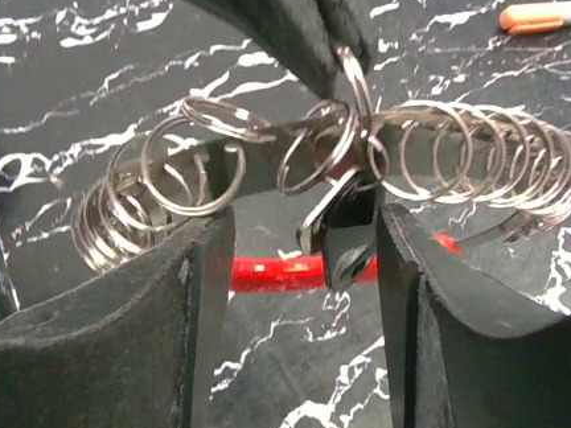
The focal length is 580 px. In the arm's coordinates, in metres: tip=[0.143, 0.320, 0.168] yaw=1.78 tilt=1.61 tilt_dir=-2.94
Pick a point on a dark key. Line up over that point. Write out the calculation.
Dark key: at (342, 222)
Going straight down, the gripper lands at: (302, 214)
Offset right in the picture ≈ 0.010 m
Offset up in the picture ≈ -0.005 m
Picture right, in the arm's axes = (cos(yaw), sin(yaw)) = (cos(1.78), sin(1.78)) = (-0.208, 0.978)
Picture up, in the arm's axes = (-sin(yaw), cos(yaw)) = (-0.978, -0.208)
Move = offset right * picture right + offset up * picture up = 0.010 * (-0.208, 0.978) + (-0.005) * (-0.978, -0.208) = (0.003, 0.011) m
New position = tip + move = (0.143, 0.320) + (0.003, 0.011) = (0.146, 0.331) m
Distance to move = sqrt(0.003^2 + 0.011^2) = 0.011 m
Lined up before the move (within 0.02 m)? 0.011 < 0.02, so yes
